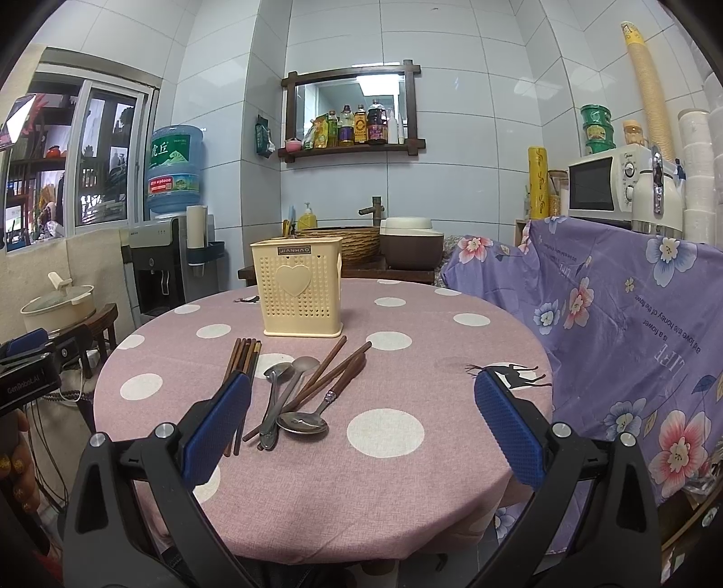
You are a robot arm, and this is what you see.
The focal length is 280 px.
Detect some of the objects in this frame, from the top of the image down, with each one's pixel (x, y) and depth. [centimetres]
- wood framed mirror: [310, 96], 129.6 cm
- blue water bottle: [173, 173], 87.5 cm
- yellow soap bottle: [308, 220], 141.2 cm
- brown wicker basket: [359, 244], 108.0 cm
- cream plastic utensil basket: [298, 280], 42.5 cm
- wooden chopstick: [250, 370], 33.6 cm
- metal spoon: [279, 373], 31.8 cm
- wooden chopstick: [301, 397], 27.6 cm
- metal spoon: [300, 423], 22.7 cm
- metal spoon: [269, 430], 22.4 cm

